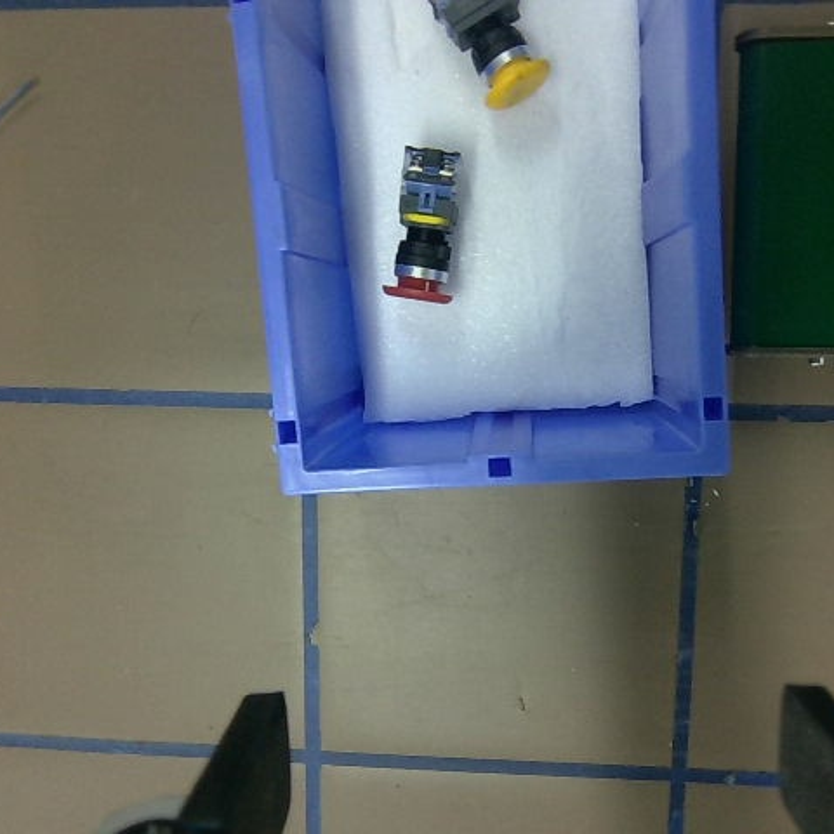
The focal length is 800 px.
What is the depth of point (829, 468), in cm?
48.3
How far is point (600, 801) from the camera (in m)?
0.521
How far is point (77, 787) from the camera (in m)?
0.533
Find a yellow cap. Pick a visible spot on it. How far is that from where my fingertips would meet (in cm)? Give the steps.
Where the fingertips would meet: at (527, 708), depth ≈ 16.0 cm
Yellow cap: at (520, 79), depth ≈ 41.7 cm
Forward = object depth - fingertip depth = 41.7 - 16.0 = 25.7 cm
Right of the fingertips ≈ 1.5 cm
Down from the fingertips ≈ -23.3 cm
Distance = √(forward² + right² + down²) = √(25.7² + 1.5² + (-23.3)²) = 34.7 cm
